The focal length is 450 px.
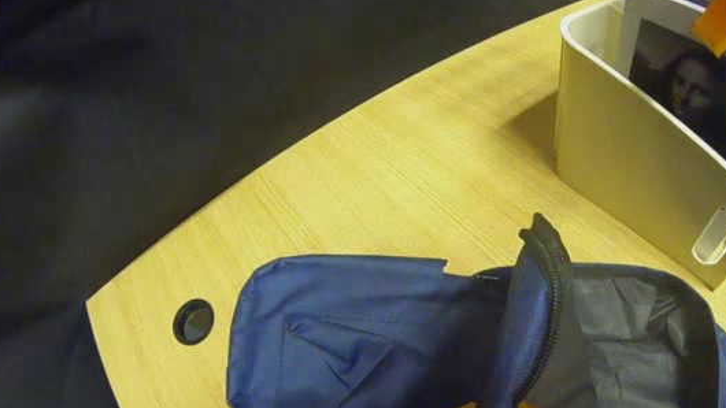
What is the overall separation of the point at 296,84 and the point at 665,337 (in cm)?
45.7

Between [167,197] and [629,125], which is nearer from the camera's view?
[629,125]

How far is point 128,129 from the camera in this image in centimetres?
36.0

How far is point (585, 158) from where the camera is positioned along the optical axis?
1.226 feet

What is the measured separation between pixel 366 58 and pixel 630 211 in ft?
1.143

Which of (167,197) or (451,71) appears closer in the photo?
(167,197)

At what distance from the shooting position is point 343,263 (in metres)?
0.343

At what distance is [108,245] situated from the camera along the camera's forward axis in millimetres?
445

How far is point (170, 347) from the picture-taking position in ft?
1.390

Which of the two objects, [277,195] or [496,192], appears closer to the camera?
[496,192]

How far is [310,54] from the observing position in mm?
433

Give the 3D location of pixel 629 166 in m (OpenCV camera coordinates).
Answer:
(0.226, -0.041, 0.325)

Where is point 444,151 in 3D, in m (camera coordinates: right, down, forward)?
(0.092, -0.070, 0.497)

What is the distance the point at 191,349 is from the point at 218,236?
152mm

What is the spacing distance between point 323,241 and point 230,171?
151 millimetres

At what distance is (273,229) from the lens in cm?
48.7

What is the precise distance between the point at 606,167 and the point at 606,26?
0.526ft

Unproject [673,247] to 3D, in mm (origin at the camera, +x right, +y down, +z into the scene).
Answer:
(284, 43, 329)

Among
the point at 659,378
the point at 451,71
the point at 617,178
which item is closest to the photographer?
the point at 659,378

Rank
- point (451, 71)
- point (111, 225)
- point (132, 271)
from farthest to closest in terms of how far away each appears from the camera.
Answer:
point (451, 71), point (132, 271), point (111, 225)

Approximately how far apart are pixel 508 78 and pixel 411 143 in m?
0.178

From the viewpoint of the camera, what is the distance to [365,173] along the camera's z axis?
505 mm

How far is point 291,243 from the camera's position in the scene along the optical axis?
0.470 metres
